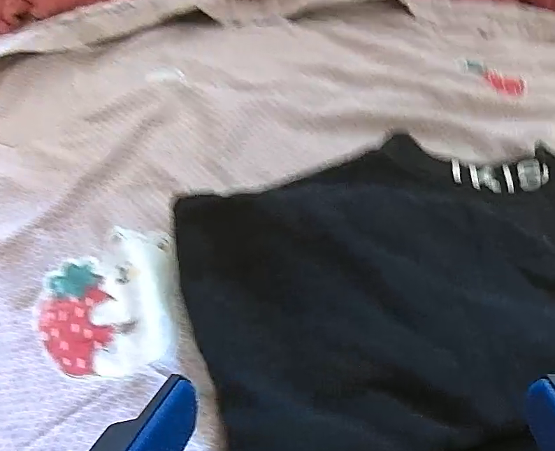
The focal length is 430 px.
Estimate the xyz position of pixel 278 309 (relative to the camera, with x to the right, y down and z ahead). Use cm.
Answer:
(0.0, 3.7, 19.0)

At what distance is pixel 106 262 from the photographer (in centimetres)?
22.9

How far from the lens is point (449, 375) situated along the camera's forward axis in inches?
6.25

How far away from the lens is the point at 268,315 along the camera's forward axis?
190 mm

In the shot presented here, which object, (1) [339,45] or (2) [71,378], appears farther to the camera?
(1) [339,45]

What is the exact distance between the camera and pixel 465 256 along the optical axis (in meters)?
0.203

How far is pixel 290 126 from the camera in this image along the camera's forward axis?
307mm

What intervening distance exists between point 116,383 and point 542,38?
59.5cm

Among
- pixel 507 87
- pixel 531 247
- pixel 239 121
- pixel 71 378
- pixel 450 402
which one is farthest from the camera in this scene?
pixel 507 87

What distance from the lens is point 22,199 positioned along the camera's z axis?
25.8cm

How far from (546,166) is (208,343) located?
0.275 m

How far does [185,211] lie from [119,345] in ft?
0.251

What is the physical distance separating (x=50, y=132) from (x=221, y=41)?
187 millimetres

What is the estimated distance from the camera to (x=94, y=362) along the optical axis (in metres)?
0.191

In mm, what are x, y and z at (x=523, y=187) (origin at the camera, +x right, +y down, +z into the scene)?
(170, -30, 266)

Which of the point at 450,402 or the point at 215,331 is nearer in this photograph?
the point at 450,402

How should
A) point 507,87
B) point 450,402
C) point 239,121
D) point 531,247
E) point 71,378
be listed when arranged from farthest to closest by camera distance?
point 507,87 → point 239,121 → point 531,247 → point 71,378 → point 450,402

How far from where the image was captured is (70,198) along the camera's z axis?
0.257 m

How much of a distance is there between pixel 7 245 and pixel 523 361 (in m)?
0.294

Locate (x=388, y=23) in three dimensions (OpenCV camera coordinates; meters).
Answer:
(0.115, -0.231, 0.438)

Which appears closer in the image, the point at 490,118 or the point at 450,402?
the point at 450,402

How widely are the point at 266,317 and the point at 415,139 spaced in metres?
0.187

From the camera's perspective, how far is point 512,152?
301mm
